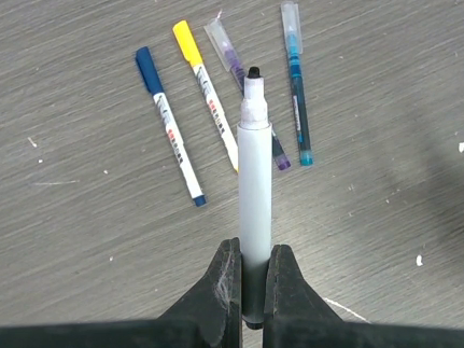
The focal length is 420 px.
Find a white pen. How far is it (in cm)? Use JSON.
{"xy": [254, 128], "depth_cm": 10.6}
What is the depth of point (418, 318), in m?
0.356
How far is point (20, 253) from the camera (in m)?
0.348
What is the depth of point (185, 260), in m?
0.352
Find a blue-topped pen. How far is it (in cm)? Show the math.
Pixel: (291, 10)
Endpoints: (289, 1), (307, 165)
Apparent size = sqrt((307 - 289)^2 + (165 - 1)^2) = 165 px
Physical size ≈ 14.1 cm
Depth = focal length * physical size / apparent size = 420 * 14.1 / 165 = 35.9 cm
